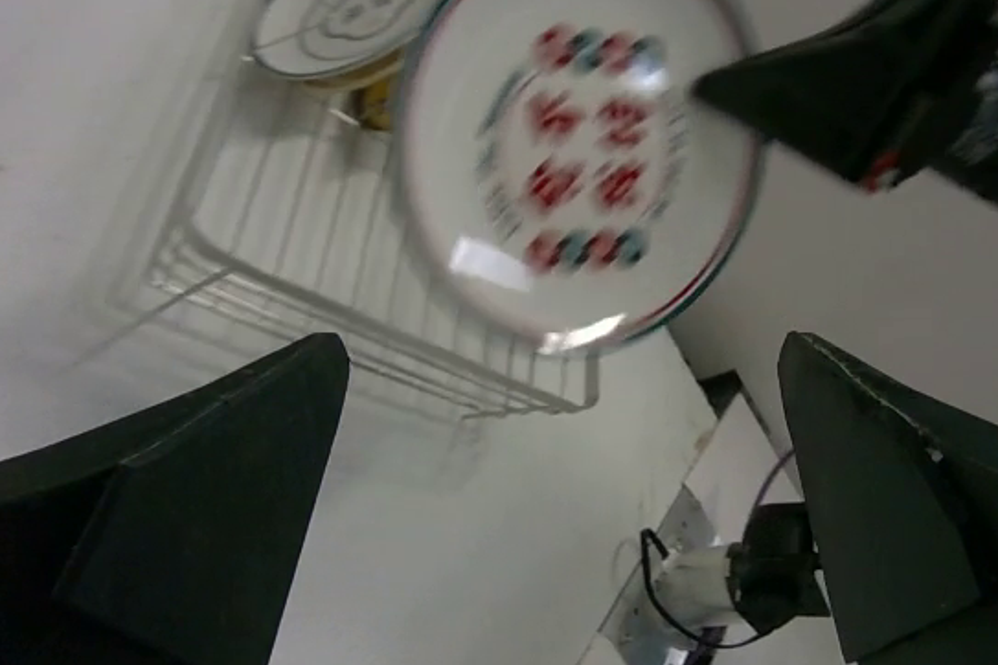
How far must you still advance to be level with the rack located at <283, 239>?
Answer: approx. 24.8 centimetres
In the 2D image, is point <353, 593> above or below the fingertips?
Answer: below
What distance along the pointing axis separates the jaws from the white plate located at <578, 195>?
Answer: approx. 14.0 centimetres
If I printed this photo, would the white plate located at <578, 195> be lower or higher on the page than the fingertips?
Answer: higher
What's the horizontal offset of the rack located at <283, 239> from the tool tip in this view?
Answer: left: 20.3 centimetres
